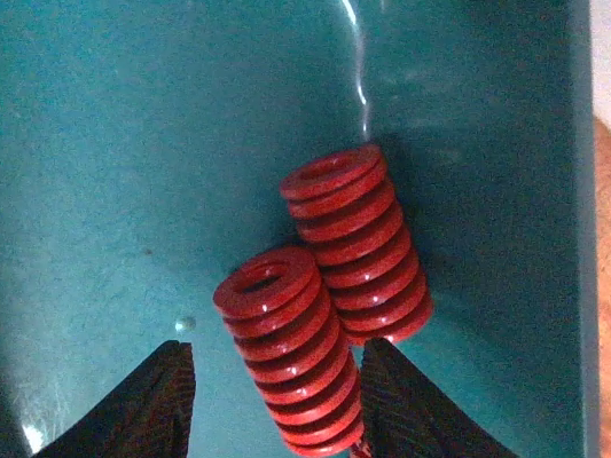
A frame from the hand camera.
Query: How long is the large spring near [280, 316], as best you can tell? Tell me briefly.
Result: About 57 millimetres, I think.
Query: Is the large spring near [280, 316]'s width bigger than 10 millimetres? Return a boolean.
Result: True
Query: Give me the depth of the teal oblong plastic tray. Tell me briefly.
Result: The teal oblong plastic tray sits about 115 millimetres away.
